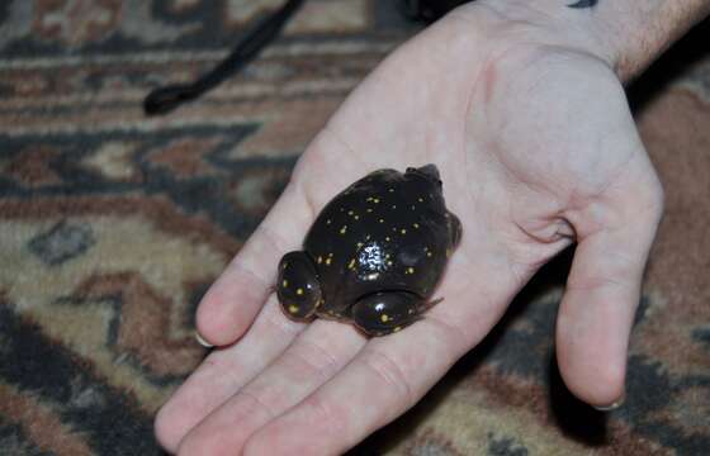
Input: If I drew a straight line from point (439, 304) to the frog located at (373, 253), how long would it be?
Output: approx 1.0 inches
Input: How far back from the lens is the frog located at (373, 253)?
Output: Around 15.4 inches.
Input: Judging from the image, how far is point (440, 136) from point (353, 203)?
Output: They're about 1.8 inches apart.
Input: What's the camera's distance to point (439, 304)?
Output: Approximately 15.3 inches.
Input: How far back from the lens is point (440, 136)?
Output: It's about 16.8 inches away.
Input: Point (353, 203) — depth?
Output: 15.7 inches.
